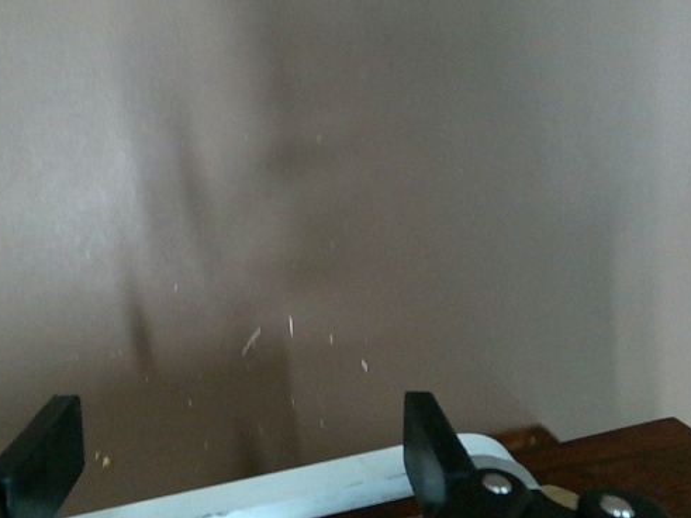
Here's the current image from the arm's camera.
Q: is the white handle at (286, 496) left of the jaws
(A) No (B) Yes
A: A
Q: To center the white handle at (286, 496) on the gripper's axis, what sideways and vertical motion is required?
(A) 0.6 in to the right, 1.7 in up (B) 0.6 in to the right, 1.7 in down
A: B
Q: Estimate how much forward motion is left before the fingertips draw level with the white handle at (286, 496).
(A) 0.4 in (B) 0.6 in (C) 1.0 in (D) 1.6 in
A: C
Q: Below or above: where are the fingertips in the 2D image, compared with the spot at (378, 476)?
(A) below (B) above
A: B
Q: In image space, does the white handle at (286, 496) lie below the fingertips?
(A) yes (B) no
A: A
